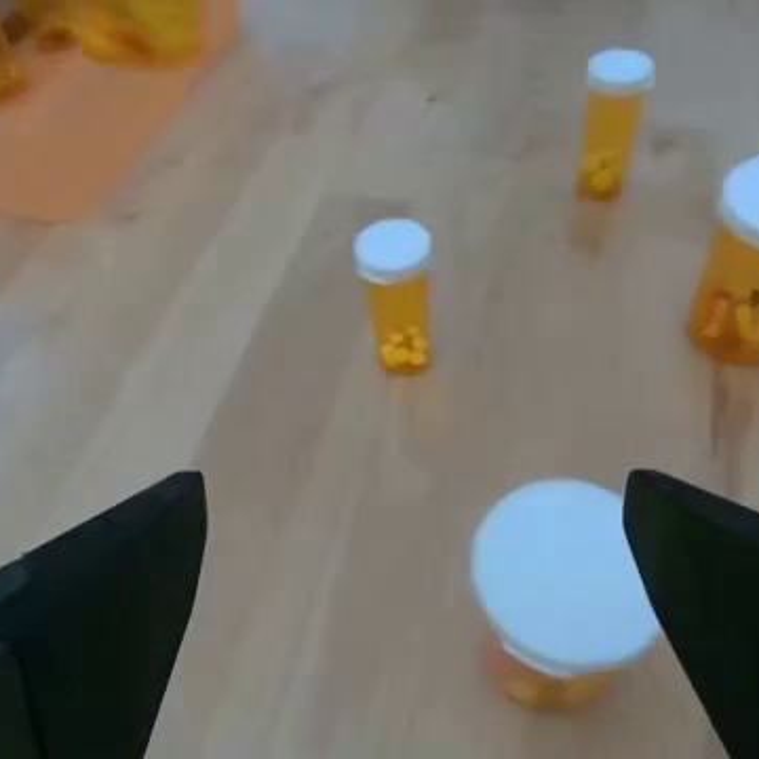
Reading the image from right to left, which do you come to first, the large-capped bottle at pixel [563, 587] or the small-capped bottle at pixel [395, 292]?
(1) the small-capped bottle
(2) the large-capped bottle
Answer: 2
Pulling a string tight with the large-capped bottle at pixel [563, 587] as the anchor and the small-capped bottle at pixel [395, 292] as the far end, which way does it stretch in the image, left or right?
(1) right
(2) left
Answer: 2
If the two objects were actually the same size, which would look bigger in the image, the large-capped bottle at pixel [563, 587] or the small-capped bottle at pixel [395, 292]?
(1) the large-capped bottle
(2) the small-capped bottle
Answer: 1
